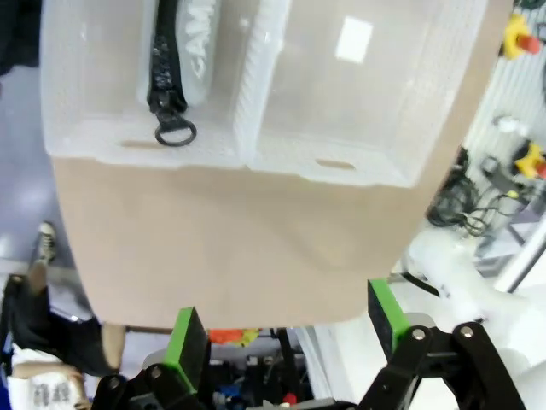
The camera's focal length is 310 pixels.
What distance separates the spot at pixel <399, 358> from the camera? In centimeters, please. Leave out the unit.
7.9
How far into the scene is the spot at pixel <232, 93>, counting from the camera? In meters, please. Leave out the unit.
0.328
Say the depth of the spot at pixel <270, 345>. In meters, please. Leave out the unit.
2.451
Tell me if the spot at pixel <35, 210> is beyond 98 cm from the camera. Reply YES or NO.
YES
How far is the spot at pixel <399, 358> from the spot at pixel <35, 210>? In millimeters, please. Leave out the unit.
1771
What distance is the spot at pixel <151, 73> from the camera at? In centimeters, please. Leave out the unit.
22.0
